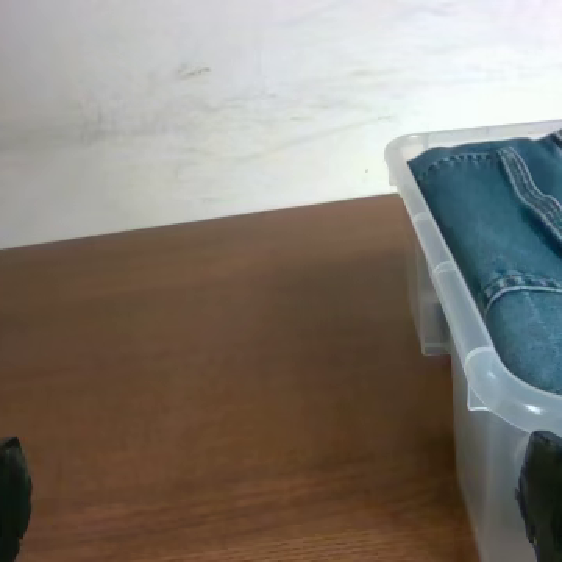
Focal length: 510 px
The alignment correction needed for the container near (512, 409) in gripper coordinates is 0.07 metres to the right and 0.03 metres down.
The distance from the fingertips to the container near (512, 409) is 0.09 metres.
